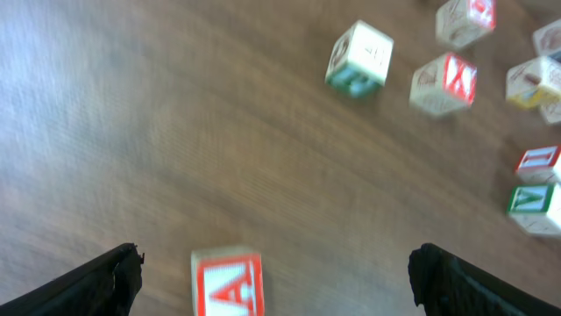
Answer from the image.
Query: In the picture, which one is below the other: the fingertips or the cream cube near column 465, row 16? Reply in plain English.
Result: The fingertips appear below the cream cube near column 465, row 16 in the picture.
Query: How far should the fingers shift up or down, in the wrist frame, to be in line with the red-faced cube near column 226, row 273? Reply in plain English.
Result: That's 30 mm down, gripper frame.
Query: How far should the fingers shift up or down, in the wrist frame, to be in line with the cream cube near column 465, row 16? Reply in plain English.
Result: That's 75 mm up, gripper frame.
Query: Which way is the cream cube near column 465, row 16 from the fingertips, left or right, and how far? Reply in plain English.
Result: 147 mm right.
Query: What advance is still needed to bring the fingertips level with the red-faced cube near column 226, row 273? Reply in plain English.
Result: 21 mm in the pointing direction.
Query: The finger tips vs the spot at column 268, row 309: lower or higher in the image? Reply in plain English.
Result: In the image, the finger tips appear higher than the spot at column 268, row 309.
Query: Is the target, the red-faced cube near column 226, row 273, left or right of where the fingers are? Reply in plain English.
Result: Left, no doubt.
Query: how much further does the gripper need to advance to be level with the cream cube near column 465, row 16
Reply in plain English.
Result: It's 183 mm.
